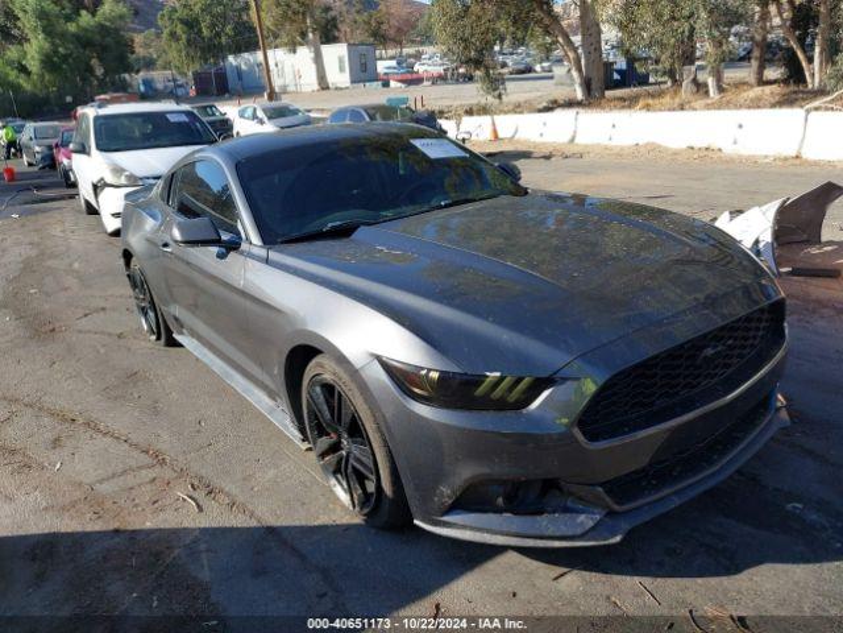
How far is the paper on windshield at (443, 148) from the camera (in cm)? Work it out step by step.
Endpoints: (411, 141), (468, 154)
True size ≈ 37.5 cm
Size in pixels = sqrt((468 - 411)^2 + (154 - 141)^2) = 58 px
Focal length ≈ 700 px
Distance from the camera = focal length * true size / size in pixels = 700 * 37.5 / 58 = 452.6 cm
